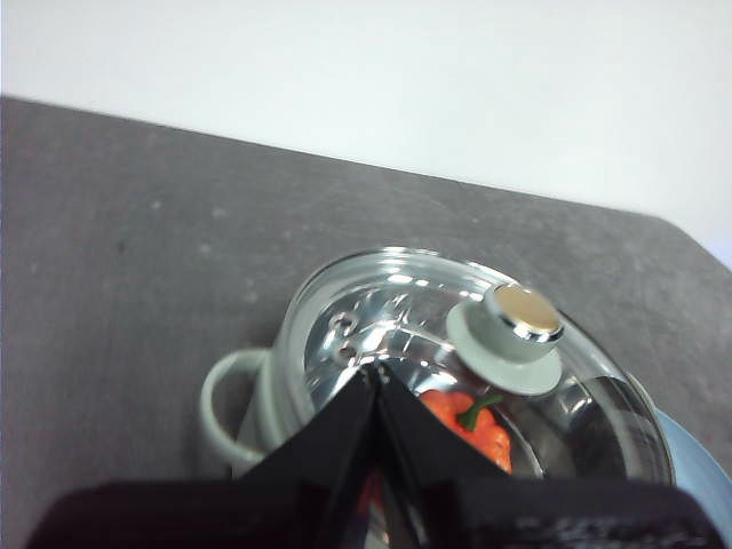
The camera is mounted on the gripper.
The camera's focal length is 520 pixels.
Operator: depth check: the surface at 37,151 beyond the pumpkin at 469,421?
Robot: yes
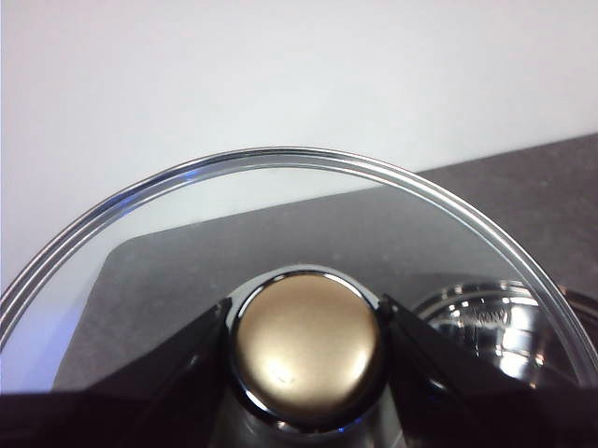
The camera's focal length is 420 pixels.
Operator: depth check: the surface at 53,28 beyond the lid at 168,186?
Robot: yes
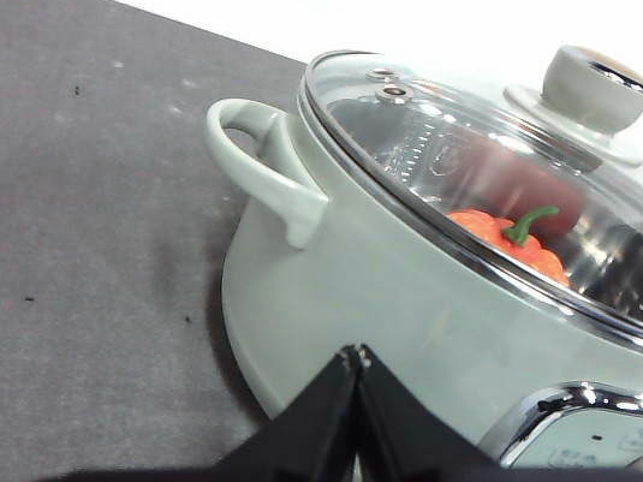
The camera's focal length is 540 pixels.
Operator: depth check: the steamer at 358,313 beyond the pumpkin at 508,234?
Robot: no
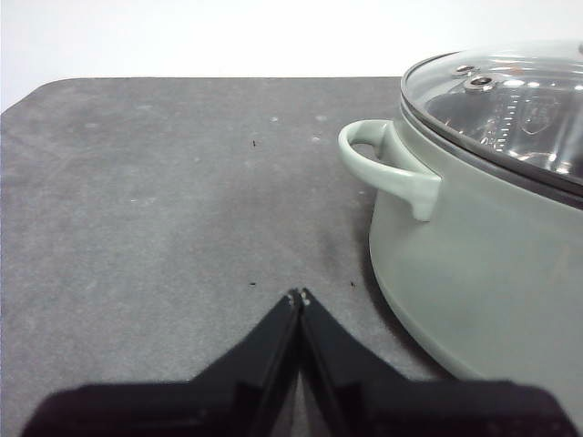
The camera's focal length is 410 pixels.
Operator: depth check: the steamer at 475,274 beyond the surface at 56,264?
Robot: no
